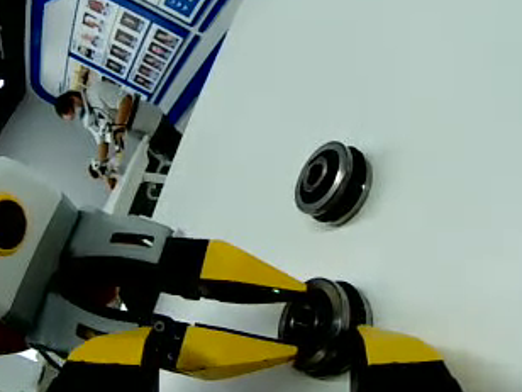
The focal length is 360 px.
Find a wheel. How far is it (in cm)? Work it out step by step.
Pixel: (333, 179)
Endpoints: (312, 216), (356, 150)
Span in pixels = sqrt((356 - 312)**2 + (216 - 150)**2) = 79 px
Actual span ~ 4.0 cm
Distance = focal length * actual span / span in pixels = 360 * 4.0 / 79 = 18.2 cm
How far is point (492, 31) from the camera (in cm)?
13.6
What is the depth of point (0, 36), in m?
3.068
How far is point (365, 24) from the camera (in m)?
0.257
